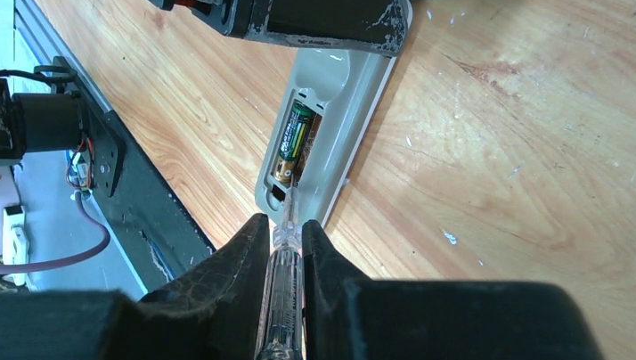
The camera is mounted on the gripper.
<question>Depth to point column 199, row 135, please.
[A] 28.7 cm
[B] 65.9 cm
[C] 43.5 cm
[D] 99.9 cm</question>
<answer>[A]</answer>
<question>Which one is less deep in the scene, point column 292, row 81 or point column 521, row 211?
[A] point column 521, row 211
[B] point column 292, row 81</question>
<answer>[A]</answer>
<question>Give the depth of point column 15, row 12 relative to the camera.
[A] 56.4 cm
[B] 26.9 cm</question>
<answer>[A]</answer>
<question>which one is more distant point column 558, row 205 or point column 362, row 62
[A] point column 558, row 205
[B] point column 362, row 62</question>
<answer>[B]</answer>
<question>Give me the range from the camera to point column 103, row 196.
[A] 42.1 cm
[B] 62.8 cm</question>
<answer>[A]</answer>
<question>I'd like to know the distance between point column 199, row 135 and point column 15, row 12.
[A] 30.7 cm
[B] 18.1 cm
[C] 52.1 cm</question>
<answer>[C]</answer>
